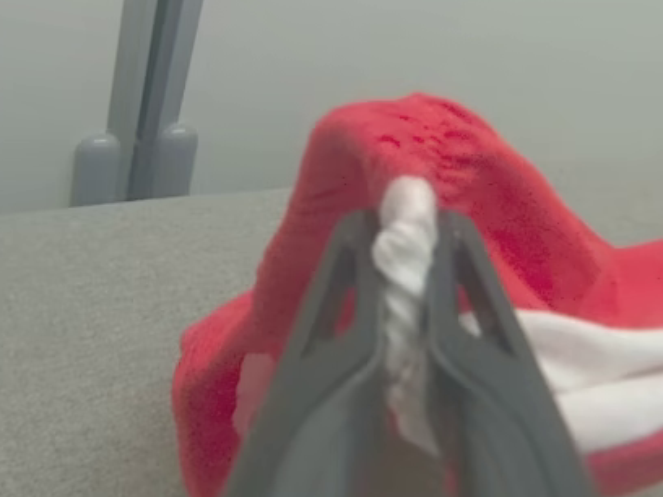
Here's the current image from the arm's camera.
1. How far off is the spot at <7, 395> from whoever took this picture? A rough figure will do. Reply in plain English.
The camera is 33 cm from the spot at <7, 395>.
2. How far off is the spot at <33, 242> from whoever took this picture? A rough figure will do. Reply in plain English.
The camera is 42 cm from the spot at <33, 242>.
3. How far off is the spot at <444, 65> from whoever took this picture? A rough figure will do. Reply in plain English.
The camera is 88 cm from the spot at <444, 65>.
